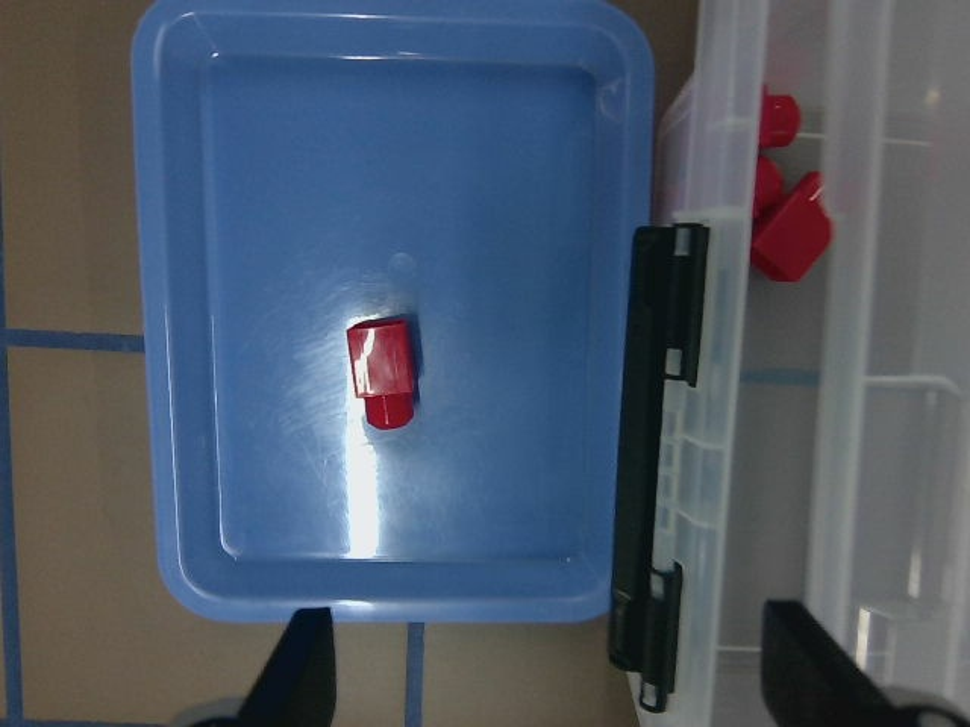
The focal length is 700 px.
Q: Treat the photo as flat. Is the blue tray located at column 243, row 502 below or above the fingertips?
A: In the photo, the blue tray located at column 243, row 502 is above the fingertips.
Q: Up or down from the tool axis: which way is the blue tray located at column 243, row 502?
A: It's down in the gripper's frame.
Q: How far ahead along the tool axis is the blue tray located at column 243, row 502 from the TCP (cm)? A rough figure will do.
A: Roughly 24 centimetres ahead of the tips.
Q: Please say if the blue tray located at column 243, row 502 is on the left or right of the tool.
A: It's left for the blue tray located at column 243, row 502.
